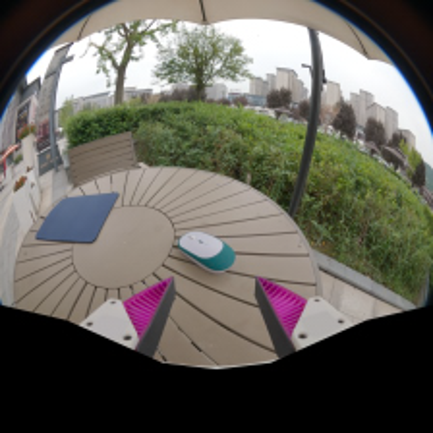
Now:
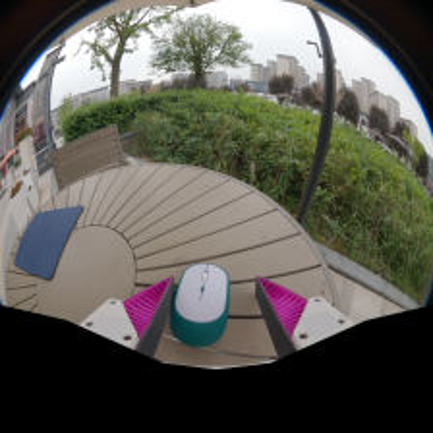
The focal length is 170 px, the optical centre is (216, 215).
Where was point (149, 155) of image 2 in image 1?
[151, 164]
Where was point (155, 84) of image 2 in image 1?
[155, 93]
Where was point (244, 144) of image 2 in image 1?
[241, 157]
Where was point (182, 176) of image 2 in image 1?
[198, 177]
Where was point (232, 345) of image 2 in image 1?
[244, 269]
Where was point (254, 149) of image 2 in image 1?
[250, 162]
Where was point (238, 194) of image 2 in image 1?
[240, 190]
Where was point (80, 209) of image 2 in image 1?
[115, 195]
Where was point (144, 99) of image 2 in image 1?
[147, 109]
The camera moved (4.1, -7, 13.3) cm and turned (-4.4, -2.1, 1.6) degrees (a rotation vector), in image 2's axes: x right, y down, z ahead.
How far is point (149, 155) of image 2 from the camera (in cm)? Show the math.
In image 1: (151, 164)
Lens distortion: too large to triangulate
Depth ≈ 221.9 cm
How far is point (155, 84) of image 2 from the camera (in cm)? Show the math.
In image 1: (155, 93)
Lens distortion: too large to triangulate
Depth ≈ 371.1 cm
